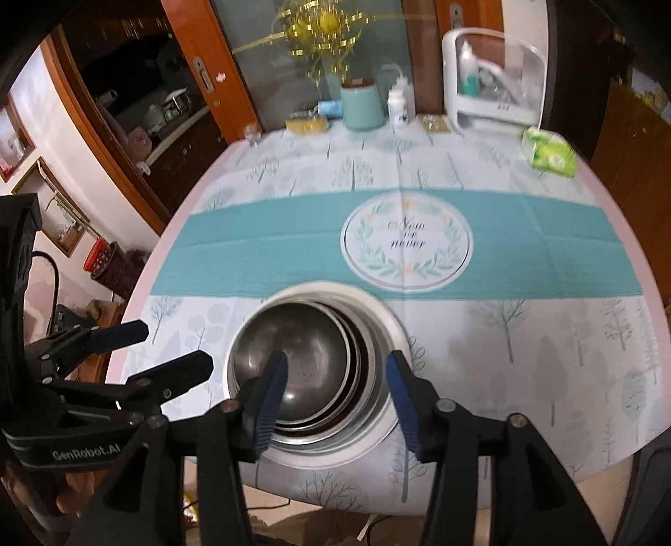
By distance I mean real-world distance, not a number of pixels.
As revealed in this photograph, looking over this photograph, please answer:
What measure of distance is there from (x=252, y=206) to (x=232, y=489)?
1.711 feet

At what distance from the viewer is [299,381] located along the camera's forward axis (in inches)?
8.27

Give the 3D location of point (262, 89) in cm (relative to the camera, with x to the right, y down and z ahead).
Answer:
(-23.5, -63.0, 60.3)

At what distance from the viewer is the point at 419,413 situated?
0.08 meters

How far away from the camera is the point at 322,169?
51.1 centimetres

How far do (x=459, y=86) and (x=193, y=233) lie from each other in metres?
0.70

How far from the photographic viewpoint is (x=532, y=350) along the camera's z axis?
0.24 meters

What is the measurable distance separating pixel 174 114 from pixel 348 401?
195.3cm

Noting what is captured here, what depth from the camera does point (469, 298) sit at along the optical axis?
0.30 meters

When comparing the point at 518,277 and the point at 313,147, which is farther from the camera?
the point at 313,147

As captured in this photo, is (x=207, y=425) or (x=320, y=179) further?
(x=320, y=179)

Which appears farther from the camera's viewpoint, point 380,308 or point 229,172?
point 229,172

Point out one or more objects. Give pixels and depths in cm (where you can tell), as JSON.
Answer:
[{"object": "teal canister", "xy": [363, 105], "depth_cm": 52.5}, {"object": "green packet", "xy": [550, 156]}]

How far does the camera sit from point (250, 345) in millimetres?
228

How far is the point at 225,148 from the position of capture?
66.81 inches

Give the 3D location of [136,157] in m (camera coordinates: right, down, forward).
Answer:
(-1.105, -0.726, 0.953)

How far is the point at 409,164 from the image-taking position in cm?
46.8

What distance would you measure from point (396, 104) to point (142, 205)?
1272mm
